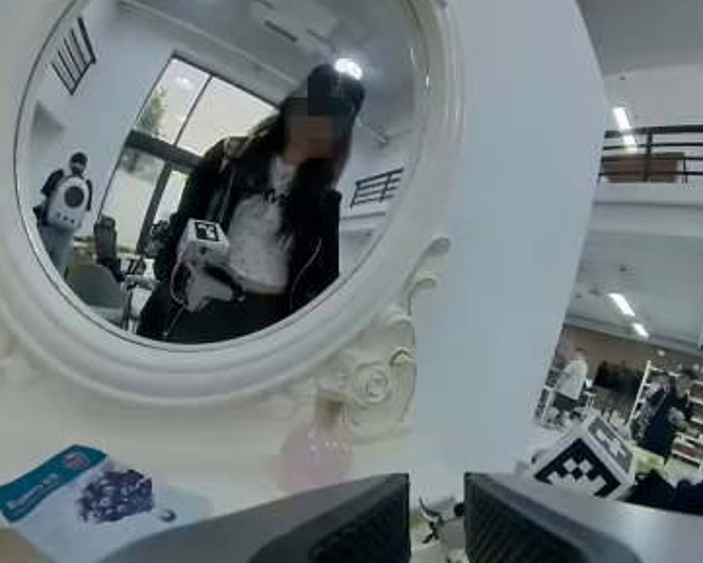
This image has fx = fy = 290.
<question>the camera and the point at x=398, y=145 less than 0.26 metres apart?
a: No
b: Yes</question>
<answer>a</answer>
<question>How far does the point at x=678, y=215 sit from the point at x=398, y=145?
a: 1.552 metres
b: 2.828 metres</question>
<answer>b</answer>
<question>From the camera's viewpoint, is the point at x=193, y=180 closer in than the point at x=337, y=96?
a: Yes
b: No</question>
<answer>a</answer>
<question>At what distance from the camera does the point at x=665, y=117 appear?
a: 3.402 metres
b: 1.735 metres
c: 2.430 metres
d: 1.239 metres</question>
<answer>c</answer>
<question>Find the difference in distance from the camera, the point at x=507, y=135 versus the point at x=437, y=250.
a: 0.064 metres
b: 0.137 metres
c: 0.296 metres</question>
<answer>a</answer>
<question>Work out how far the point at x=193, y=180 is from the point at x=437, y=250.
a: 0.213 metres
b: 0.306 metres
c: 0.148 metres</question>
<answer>b</answer>
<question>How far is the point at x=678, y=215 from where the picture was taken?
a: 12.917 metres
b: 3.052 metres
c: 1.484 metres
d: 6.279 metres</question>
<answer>c</answer>
